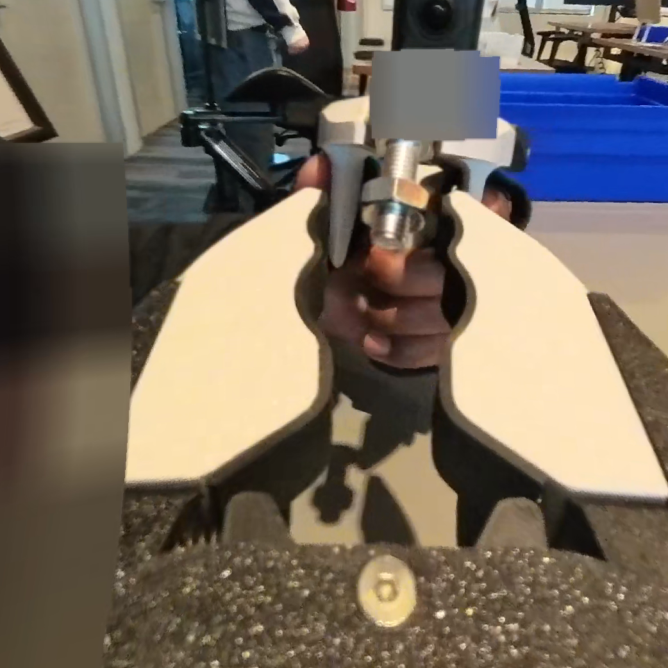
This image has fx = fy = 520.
What is the distance between the camera and the point at (518, 256)? Answer in a sentence.

Its depth is about 0.10 metres.

From where this photo was taken, how far away is the point at (306, 539)? Answer in a sentence.

It's 0.22 metres away.

Tell me the distance between the camera and the point at (61, 60). Answer in a sentence.

It's roughly 2.61 metres from the lens.

